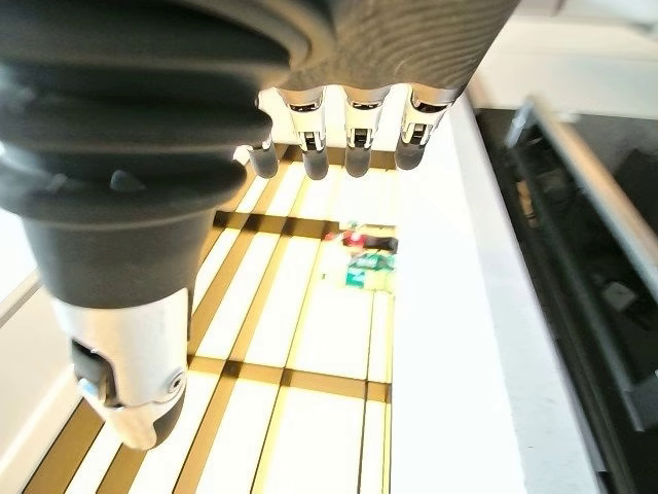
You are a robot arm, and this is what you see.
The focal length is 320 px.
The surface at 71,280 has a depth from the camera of 6 centimeters.
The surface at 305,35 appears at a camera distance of 6 centimeters.
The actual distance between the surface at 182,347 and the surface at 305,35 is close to 7 centimeters.
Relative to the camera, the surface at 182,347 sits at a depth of 8 centimeters.
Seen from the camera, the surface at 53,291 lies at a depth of 6 centimeters.
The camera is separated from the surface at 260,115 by 6 centimeters.
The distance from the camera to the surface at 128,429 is 8 centimeters.
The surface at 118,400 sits 8 centimeters from the camera.
